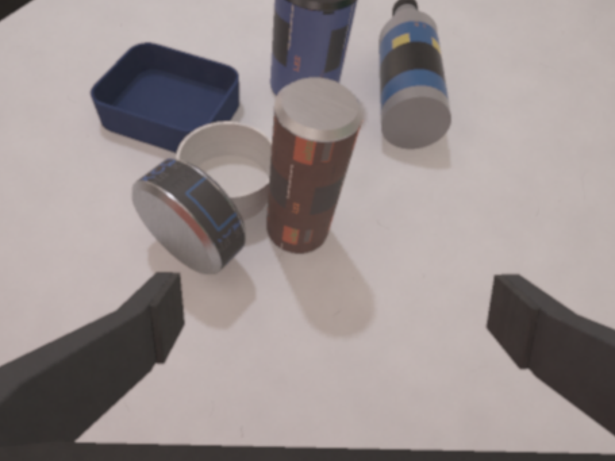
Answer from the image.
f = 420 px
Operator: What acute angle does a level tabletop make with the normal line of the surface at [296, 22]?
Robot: 0°
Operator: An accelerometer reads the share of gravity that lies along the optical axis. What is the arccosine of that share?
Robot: 34°
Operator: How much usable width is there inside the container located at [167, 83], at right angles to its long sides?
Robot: 9.5 cm
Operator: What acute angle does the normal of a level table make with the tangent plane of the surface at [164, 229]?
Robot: 0°
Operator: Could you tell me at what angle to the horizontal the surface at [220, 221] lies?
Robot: 50°
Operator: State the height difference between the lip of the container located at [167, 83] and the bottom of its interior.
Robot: 3.0 cm
